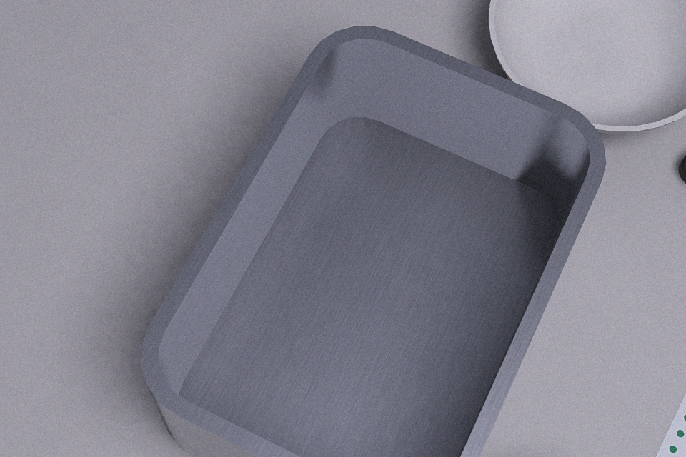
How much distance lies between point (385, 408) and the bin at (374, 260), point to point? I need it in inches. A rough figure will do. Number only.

3

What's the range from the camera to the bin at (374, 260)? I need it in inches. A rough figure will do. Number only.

23

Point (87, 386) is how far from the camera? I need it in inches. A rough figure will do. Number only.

22

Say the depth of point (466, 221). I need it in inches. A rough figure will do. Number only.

24

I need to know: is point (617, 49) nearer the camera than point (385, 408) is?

no

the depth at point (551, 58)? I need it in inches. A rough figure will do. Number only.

25

